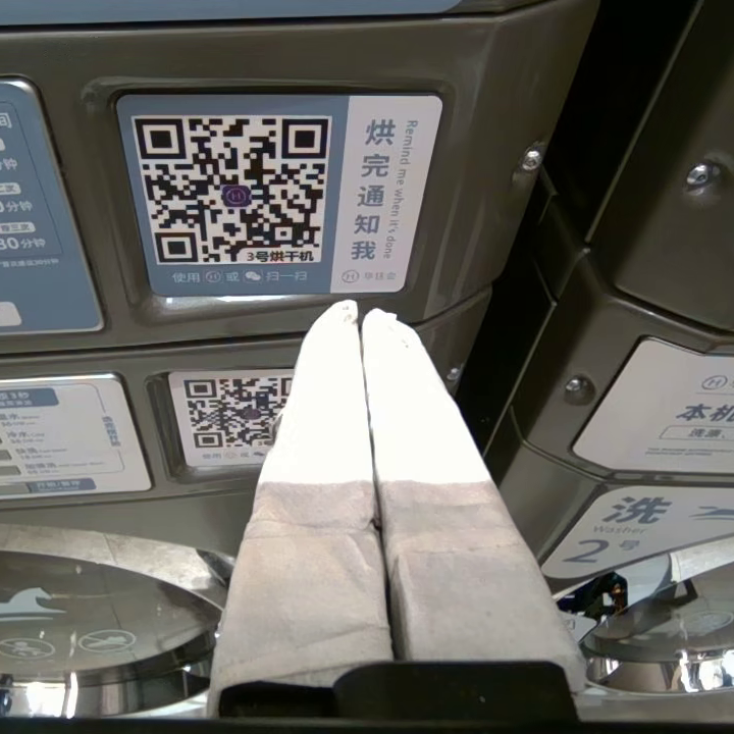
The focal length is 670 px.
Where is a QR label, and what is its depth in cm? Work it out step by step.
Pixel: (237, 166)
Edges: (143, 190), (326, 190)
Size in the image = 326 − 143 = 183 px
Physical size ≈ 6.5 cm
Depth = focal length × physical size / size in the image = 670 × 6.5 / 183 = 23.8 cm
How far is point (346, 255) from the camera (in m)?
0.26
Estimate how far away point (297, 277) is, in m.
0.27
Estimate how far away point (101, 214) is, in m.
0.23
